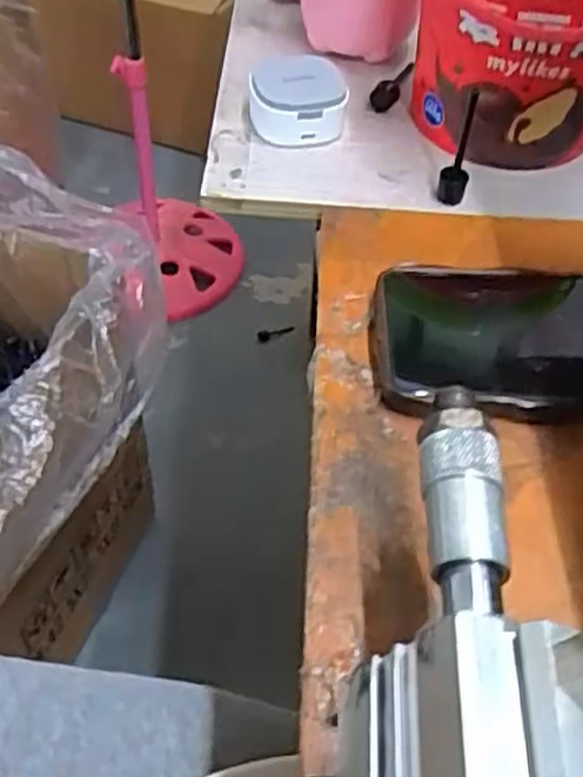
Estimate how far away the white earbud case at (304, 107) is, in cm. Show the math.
Edges: (248, 101), (348, 101)
Physical span: about 5.8 cm
Apparent span = 348 - 248 = 100 px
Focal length: about 820 px
Distance = focal length * physical span / apparent span = 820 * 5.8 / 100 = 47.6 cm
